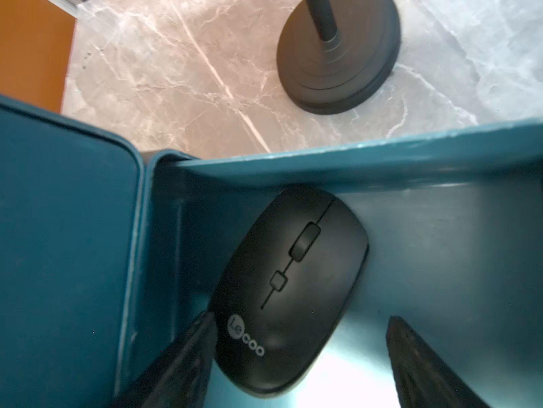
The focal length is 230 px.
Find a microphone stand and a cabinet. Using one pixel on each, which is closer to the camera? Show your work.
Microphone stand: pixel (336, 60), depth ≈ 19.7 cm
Cabinet: pixel (54, 211), depth ≈ 5.5 cm
Depths: 5.5 < 19.7
Answer: cabinet
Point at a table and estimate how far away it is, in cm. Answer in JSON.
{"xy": [160, 71], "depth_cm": 31.5}
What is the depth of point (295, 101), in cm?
22.1
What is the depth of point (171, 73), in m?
0.305
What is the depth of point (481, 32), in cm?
17.3
